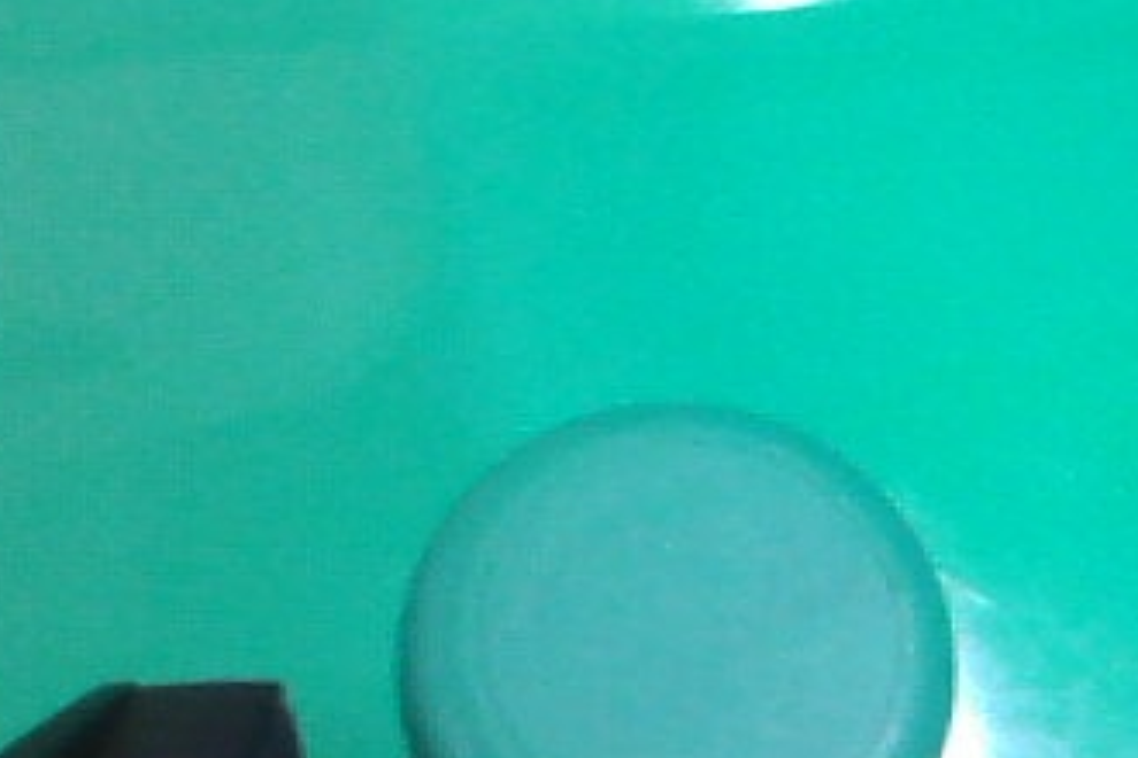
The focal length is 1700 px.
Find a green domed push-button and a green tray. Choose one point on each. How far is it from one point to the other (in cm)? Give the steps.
Green domed push-button: at (681, 642), depth ≈ 11.5 cm
Green tray: at (1050, 77), depth ≈ 25.5 cm
Gap across the image ≈ 7.8 cm
Depth gap = 25.5 − 11.5 = 14.0 cm
Straight-line distance = √(gap across the image² + depth gap²) = √(7.8² + 14.0²) = 16.0 cm
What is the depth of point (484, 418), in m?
0.208
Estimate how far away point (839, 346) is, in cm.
22.2
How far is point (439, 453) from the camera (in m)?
0.205
